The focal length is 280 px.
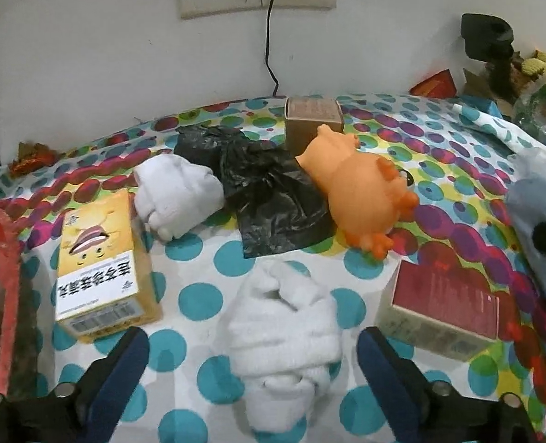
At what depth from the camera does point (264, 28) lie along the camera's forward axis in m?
0.262

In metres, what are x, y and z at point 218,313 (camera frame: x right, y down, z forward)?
(-0.028, 0.048, 0.142)

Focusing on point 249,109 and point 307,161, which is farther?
point 249,109

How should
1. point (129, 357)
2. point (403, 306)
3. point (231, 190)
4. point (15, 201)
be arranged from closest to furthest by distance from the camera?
point (129, 357) < point (403, 306) < point (231, 190) < point (15, 201)

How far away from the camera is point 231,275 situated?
0.158 meters

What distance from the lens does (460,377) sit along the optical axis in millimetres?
110

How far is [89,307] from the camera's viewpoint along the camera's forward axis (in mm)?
111

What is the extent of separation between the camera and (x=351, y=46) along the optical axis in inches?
11.64

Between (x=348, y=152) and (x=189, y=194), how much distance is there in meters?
0.095

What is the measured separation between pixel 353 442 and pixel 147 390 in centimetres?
10.2

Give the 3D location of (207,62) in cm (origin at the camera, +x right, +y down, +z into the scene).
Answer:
(-6.9, -17.8, 27.6)

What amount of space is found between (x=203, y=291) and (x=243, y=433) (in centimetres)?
7.9

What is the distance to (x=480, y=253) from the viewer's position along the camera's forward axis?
0.538ft

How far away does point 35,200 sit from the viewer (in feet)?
0.710

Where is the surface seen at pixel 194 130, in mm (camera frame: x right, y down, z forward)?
(-58, -69, 201)

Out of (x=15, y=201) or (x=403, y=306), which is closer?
(x=403, y=306)

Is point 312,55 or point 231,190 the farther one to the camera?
point 312,55

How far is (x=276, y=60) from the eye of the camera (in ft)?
0.962

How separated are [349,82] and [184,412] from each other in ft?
1.248

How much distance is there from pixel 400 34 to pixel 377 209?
1.009 feet

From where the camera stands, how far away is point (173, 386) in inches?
4.47

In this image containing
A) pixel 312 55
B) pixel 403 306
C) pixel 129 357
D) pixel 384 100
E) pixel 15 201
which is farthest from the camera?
pixel 384 100
